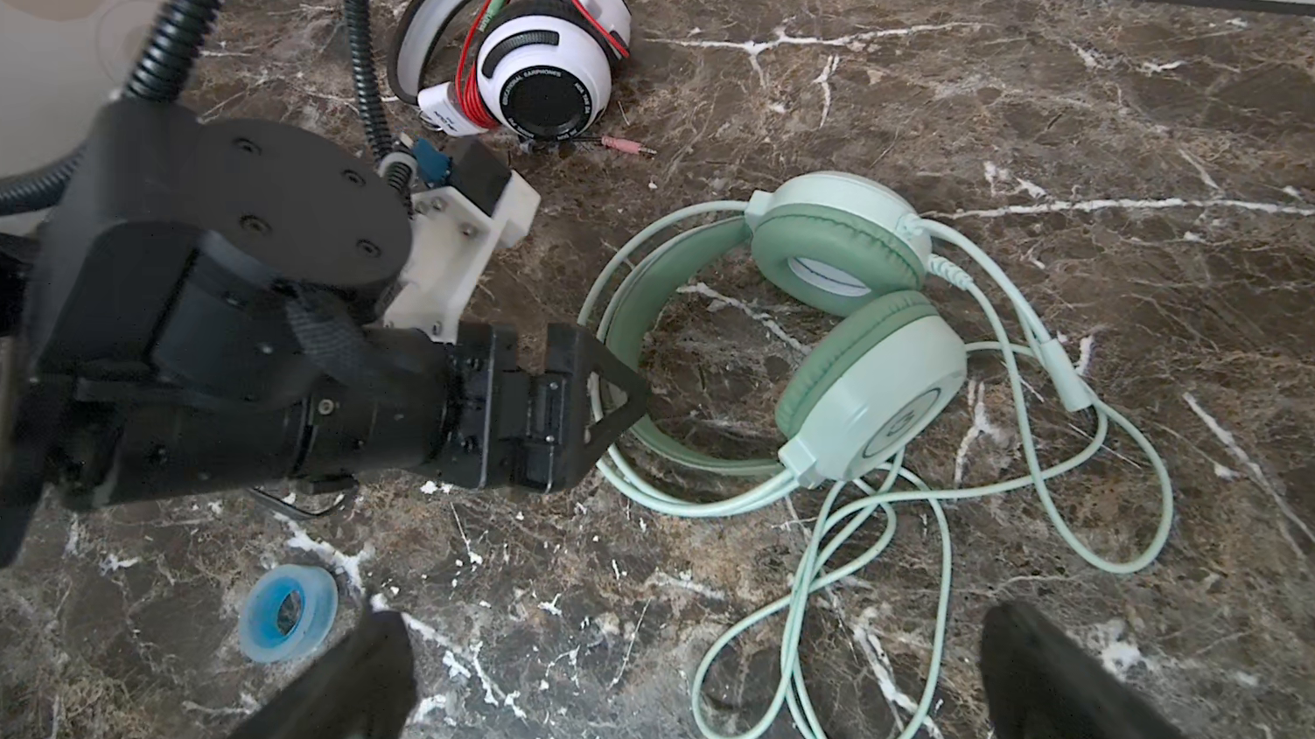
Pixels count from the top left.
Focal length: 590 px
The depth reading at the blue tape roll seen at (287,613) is 363 mm.
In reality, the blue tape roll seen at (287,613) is 54 mm wide.
